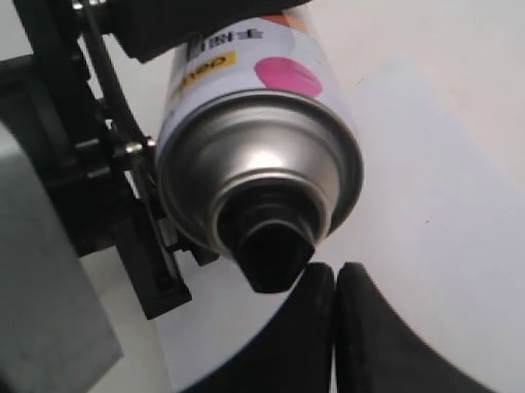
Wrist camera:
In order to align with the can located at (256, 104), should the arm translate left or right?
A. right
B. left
B.

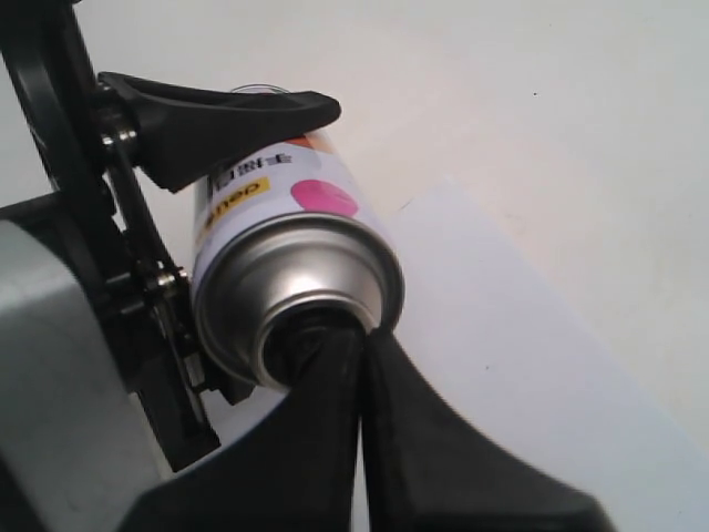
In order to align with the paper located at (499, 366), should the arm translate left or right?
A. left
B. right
B.

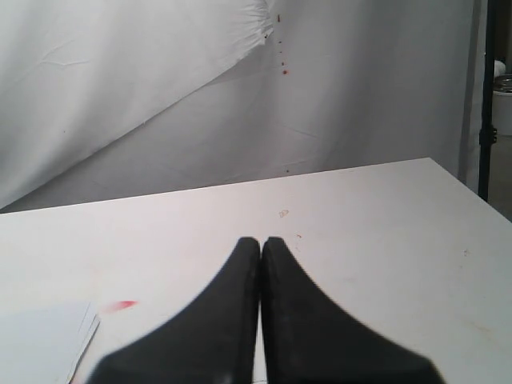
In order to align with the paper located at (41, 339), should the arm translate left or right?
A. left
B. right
A.

